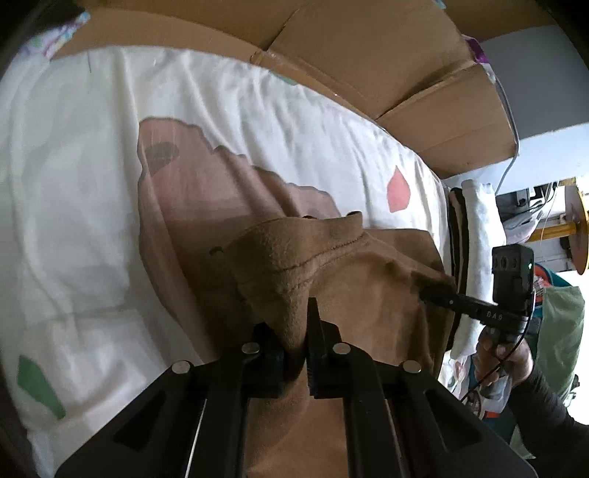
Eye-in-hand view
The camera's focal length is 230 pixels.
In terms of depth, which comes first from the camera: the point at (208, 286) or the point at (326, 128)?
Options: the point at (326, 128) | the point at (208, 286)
the point at (208, 286)
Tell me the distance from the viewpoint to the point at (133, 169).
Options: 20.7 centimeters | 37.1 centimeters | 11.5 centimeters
11.5 centimeters
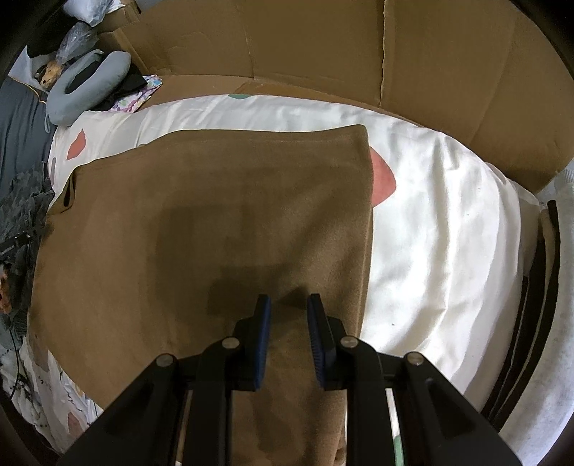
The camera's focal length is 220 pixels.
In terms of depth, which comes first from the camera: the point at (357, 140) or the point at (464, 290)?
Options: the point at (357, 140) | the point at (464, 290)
the point at (464, 290)
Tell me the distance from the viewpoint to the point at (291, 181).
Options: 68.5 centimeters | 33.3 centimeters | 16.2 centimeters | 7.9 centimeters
16.2 centimeters
